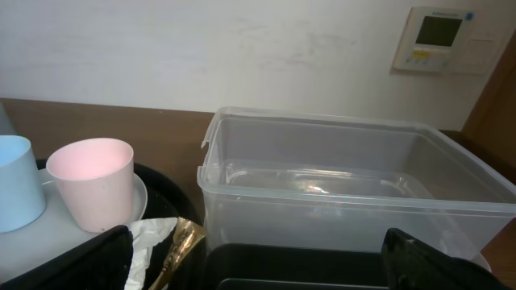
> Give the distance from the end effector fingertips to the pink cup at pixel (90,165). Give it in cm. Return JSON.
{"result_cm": 27}
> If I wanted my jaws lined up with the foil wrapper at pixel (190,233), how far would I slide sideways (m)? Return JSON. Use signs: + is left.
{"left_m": 0.06}
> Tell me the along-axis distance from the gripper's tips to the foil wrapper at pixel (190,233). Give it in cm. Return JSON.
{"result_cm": 12}
